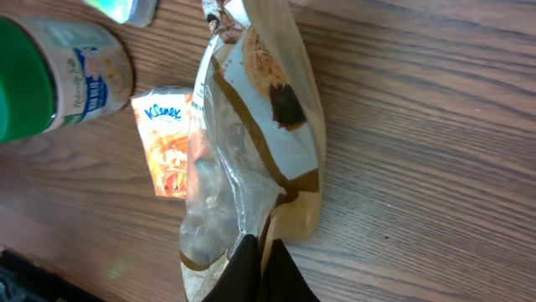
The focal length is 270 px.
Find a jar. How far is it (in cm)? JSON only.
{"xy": [65, 68], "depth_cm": 14.8}
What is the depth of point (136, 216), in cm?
25.3
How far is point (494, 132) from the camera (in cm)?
14.0
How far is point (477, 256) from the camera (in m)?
0.165
